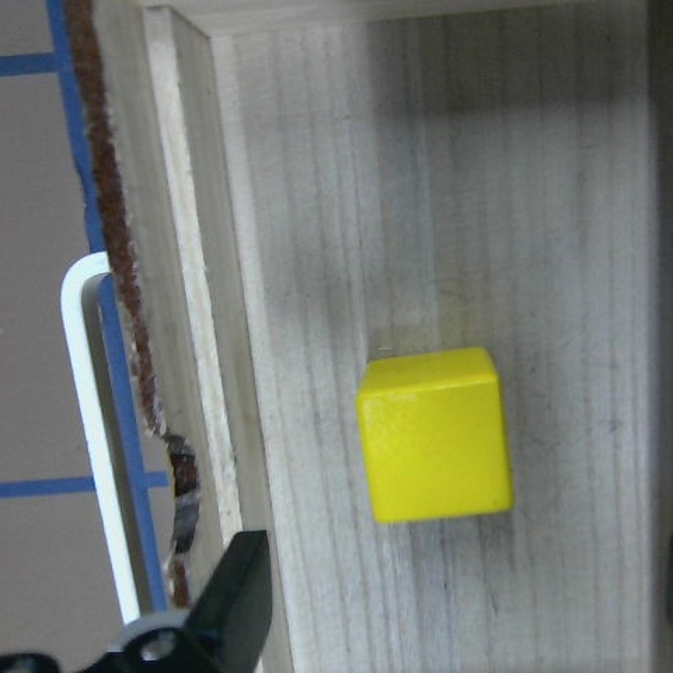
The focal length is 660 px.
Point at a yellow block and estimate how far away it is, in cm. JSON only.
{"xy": [431, 419], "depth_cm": 20.7}
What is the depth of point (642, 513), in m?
0.27
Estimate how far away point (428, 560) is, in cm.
27.2
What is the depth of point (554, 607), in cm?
27.7
